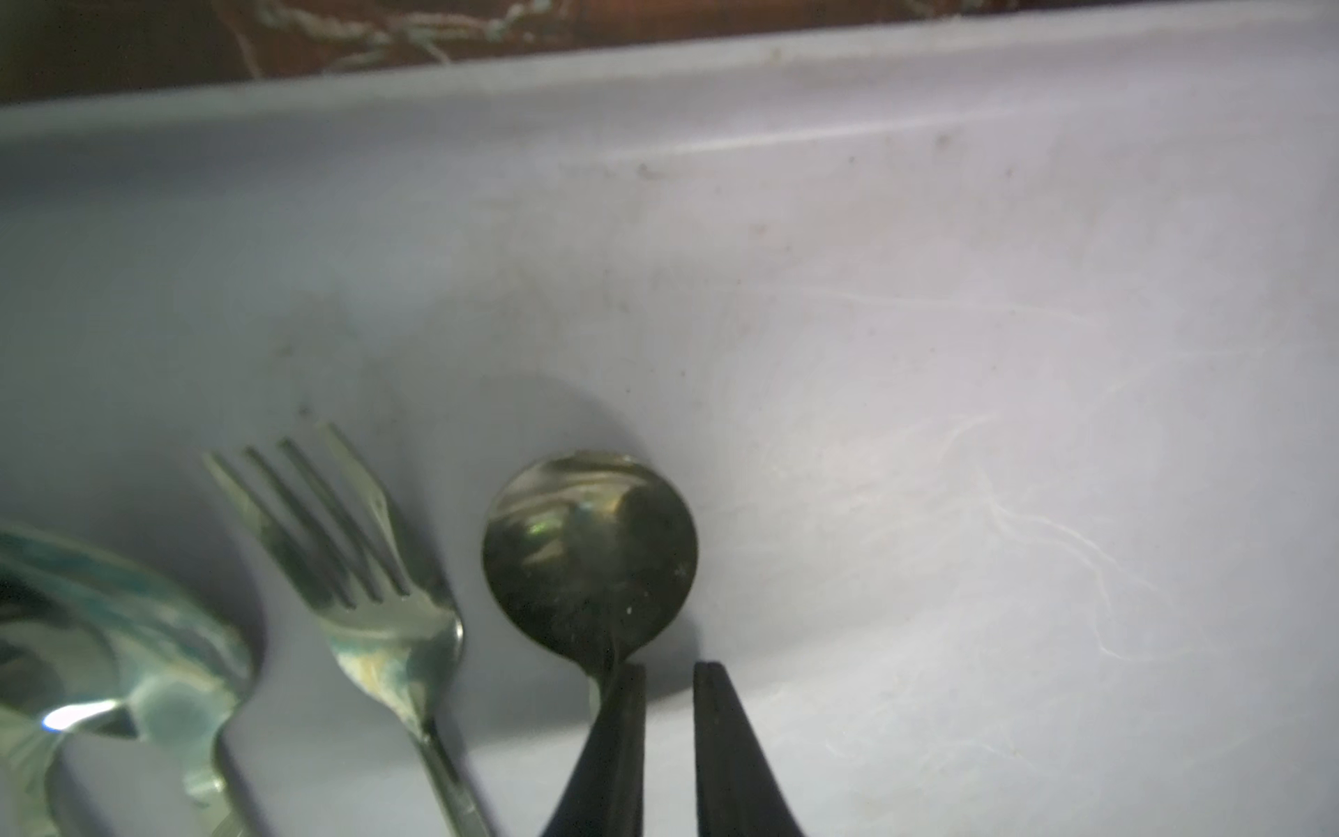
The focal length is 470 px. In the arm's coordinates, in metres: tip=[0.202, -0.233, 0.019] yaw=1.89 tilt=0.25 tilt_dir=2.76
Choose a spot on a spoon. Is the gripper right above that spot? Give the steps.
Spoon: pixel (588, 536)
Where the gripper would land: (665, 667)
Gap right in the picture ≈ -0.014 m
Gap up in the picture ≈ 0.033 m
Picture right, in the arm's axes = (cos(yaw), sin(yaw)) = (cos(1.89), sin(1.89)) = (-0.314, 0.949)
Picture up, in the arm's axes = (-sin(yaw), cos(yaw)) = (-0.949, -0.314)
Move = gap right * picture right + gap up * picture up = -0.014 * (-0.314, 0.949) + 0.033 * (-0.949, -0.314) = (-0.027, -0.024) m
Target = tip + move = (0.202, -0.233) + (-0.027, -0.024) = (0.175, -0.257) m
Length of the move = sqrt((-0.027)^2 + (-0.024)^2) = 0.036 m
Lined up (within 0.02 m)? 0.036 >= 0.02, so no
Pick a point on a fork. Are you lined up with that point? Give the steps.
Fork: pixel (374, 591)
Where the gripper would land: (665, 667)
Gap right in the picture ≈ -0.054 m
Gap up in the picture ≈ 0.023 m
Picture right, in the arm's axes = (cos(yaw), sin(yaw)) = (cos(1.89), sin(1.89)) = (-0.314, 0.949)
Picture up, in the arm's axes = (-sin(yaw), cos(yaw)) = (-0.949, -0.314)
Move = gap right * picture right + gap up * picture up = -0.054 * (-0.314, 0.949) + 0.023 * (-0.949, -0.314) = (-0.005, -0.058) m
Target = tip + move = (0.202, -0.233) + (-0.005, -0.058) = (0.197, -0.291) m
Length of the move = sqrt((-0.005)^2 + (-0.058)^2) = 0.058 m
Lined up (within 0.02 m)? 0.058 >= 0.02, so no
